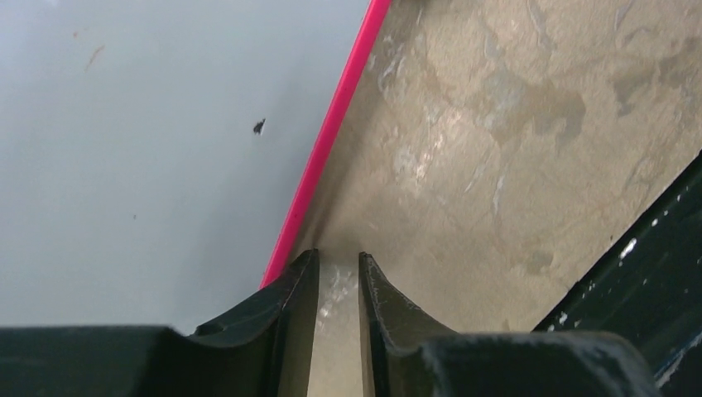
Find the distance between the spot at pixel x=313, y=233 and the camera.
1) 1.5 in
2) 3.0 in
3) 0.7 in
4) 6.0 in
4

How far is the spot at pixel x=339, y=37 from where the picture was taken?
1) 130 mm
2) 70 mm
1

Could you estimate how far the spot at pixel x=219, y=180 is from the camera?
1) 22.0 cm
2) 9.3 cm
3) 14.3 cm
3

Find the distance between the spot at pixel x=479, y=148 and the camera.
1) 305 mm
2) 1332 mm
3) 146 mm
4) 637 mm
3

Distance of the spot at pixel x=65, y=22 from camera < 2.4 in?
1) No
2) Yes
1

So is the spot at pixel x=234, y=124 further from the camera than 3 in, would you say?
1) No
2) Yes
2

